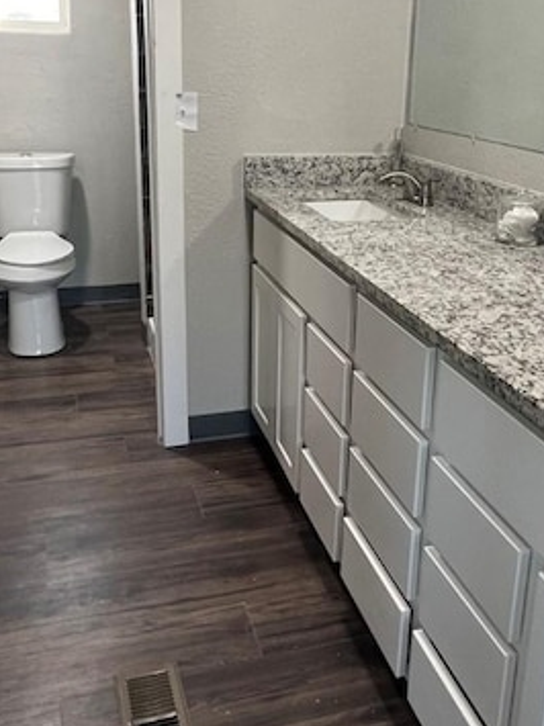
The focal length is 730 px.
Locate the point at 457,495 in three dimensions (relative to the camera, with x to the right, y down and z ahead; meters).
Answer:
(0.33, 0.22, 1.30)

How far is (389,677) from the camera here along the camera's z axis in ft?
5.85

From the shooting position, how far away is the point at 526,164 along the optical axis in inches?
75.6

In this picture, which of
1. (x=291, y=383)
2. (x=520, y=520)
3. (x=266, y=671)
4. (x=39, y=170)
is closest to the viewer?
(x=520, y=520)

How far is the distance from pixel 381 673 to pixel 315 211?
128 centimetres

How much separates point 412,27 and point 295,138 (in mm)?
568

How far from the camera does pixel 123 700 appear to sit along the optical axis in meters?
1.74

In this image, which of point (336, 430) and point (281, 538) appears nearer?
point (336, 430)

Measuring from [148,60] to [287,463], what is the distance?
4.59 ft

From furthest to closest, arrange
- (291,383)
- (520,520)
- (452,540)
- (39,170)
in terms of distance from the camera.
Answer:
1. (39,170)
2. (291,383)
3. (452,540)
4. (520,520)

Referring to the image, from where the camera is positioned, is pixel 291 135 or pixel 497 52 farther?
pixel 291 135

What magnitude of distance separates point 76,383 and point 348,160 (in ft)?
5.07

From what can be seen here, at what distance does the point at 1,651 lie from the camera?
1880mm

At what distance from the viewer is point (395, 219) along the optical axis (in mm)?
2162

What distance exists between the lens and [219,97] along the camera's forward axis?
2.35 meters

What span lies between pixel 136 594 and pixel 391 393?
97cm

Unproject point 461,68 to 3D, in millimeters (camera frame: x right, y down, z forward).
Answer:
(607, -947, 2194)

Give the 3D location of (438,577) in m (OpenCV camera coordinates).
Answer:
(0.32, 0.39, 1.41)

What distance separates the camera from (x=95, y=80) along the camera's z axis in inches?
145

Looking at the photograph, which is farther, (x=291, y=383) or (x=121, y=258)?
(x=121, y=258)

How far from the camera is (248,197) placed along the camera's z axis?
249 cm

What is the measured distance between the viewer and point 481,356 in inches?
44.5

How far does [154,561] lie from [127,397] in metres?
1.07
